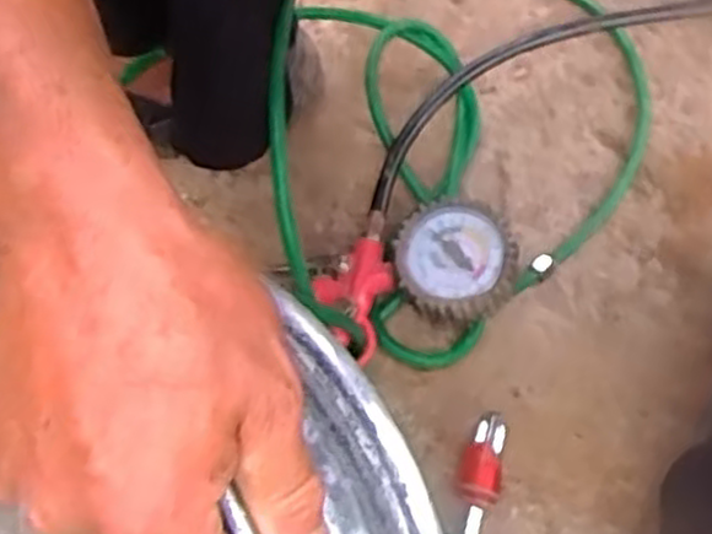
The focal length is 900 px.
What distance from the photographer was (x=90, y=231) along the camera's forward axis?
0.812ft

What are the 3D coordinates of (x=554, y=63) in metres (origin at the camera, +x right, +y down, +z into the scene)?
(0.144, -0.147, 0.631)

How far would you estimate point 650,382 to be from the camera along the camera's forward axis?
536 millimetres

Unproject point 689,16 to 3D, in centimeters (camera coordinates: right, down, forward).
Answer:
(24.1, -18.0, 62.1)

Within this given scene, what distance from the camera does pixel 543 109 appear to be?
0.621 metres

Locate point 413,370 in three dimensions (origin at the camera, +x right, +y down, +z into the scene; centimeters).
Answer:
(3.7, 6.1, 54.8)

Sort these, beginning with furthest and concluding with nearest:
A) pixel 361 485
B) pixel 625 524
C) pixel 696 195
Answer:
pixel 696 195 > pixel 625 524 > pixel 361 485

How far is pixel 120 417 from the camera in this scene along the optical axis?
0.244 metres

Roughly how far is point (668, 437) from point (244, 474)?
0.336 metres

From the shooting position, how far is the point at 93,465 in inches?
9.58

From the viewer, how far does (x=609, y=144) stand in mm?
605

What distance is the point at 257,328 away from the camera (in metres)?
0.266

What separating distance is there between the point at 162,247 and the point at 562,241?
1.216ft

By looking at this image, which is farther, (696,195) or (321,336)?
(696,195)

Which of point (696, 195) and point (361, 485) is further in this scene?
point (696, 195)

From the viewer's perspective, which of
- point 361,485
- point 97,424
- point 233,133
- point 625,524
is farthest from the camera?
point 625,524

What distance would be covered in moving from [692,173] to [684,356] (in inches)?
4.99

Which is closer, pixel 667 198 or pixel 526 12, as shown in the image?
pixel 667 198

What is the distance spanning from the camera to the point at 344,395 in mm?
333

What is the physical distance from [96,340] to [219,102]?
18.8 centimetres

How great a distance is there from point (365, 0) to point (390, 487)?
446mm

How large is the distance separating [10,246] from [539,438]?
14.08 inches

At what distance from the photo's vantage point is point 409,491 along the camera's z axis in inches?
12.92
